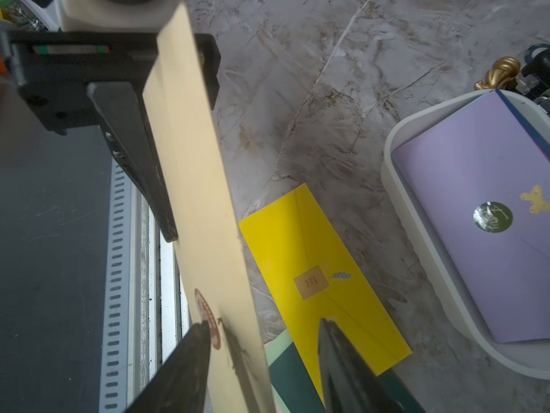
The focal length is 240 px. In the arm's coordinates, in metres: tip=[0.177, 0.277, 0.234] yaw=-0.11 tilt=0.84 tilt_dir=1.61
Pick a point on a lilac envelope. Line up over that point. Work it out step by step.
Lilac envelope: pixel (534, 269)
Going straight down, the gripper lands at: (265, 333)
Gap right in the picture ≈ 0.226 m
Gap up in the picture ≈ 0.036 m
Picture right, in the arm's axes = (cos(yaw), sin(yaw)) = (cos(-0.11), sin(-0.11)) = (0.994, -0.110)
Picture up, in the arm's axes = (-sin(yaw), cos(yaw)) = (0.110, 0.994)
Move = gap right × picture right + gap up × picture up = 0.226 × (0.994, -0.110) + 0.036 × (0.110, 0.994) = (0.229, 0.011) m
Target = tip + move = (0.177, 0.277) + (0.229, 0.011) = (0.406, 0.288) m
Distance to move = √(0.229² + 0.011²) = 0.229 m
Lined up before moving (within 0.02 m)? 0.229 ≥ 0.02, so no
